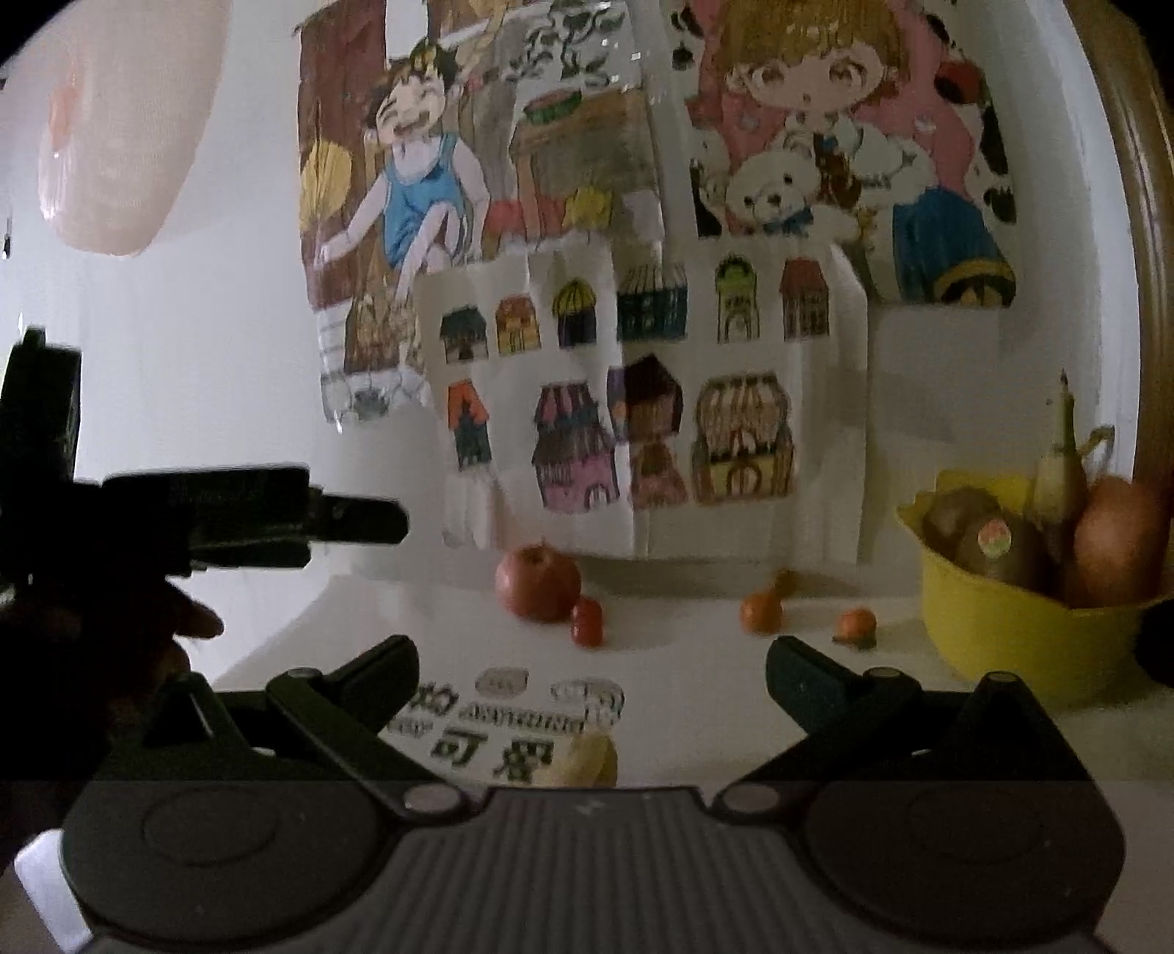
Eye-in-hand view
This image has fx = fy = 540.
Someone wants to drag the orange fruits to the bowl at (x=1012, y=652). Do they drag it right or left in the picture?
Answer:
right
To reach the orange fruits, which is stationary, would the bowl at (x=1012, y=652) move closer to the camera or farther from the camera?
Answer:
farther
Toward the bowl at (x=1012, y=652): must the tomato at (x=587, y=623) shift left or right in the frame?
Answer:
right
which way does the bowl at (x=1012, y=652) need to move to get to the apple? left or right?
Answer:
left
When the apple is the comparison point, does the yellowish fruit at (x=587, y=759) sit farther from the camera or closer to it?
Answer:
closer
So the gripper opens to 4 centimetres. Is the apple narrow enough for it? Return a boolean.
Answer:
False
